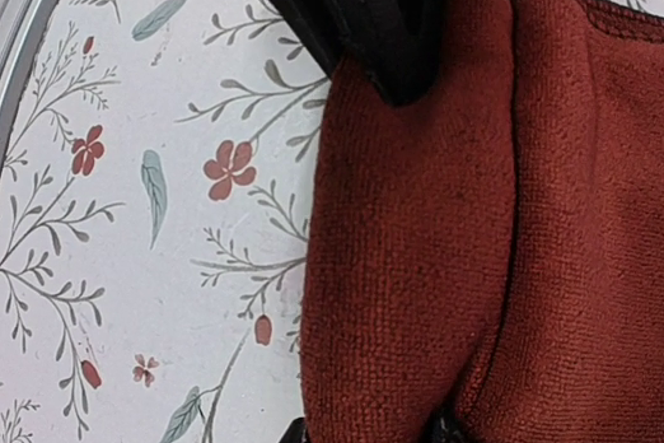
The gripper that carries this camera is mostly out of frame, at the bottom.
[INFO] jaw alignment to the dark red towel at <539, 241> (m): 0.036 right / 0.044 up
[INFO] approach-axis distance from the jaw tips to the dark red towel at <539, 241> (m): 0.014
